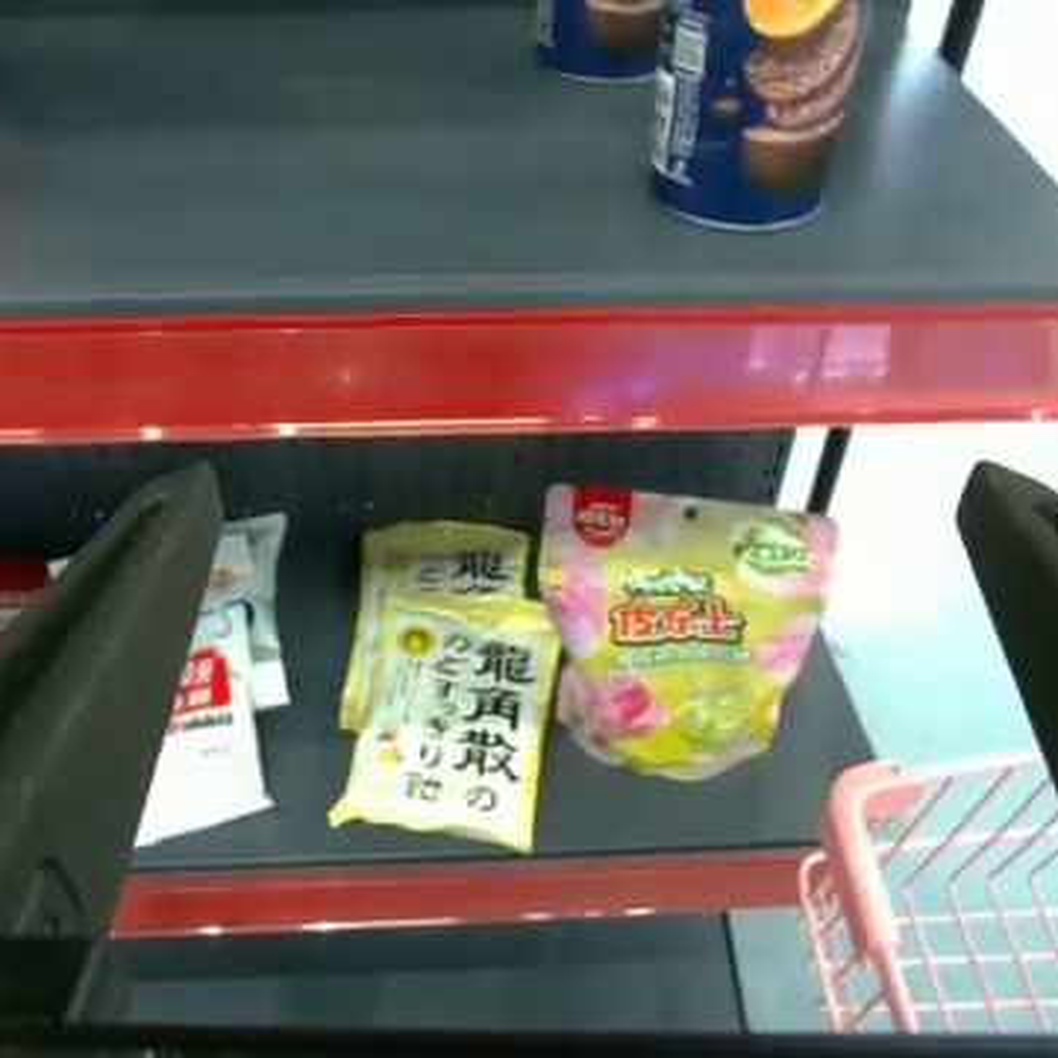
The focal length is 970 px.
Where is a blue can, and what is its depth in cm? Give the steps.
Position in the image: (759, 57)
Opposite edges: (656, 114), (844, 114)
Size in the image = 844 - 656 = 188 px
Physical size ≈ 6.5 cm
Distance from the camera = focal length × physical size / size in the image = 970 × 6.5 / 188 = 33.5 cm
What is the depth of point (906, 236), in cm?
35.7
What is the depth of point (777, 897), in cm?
65.9
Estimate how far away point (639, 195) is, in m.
0.379
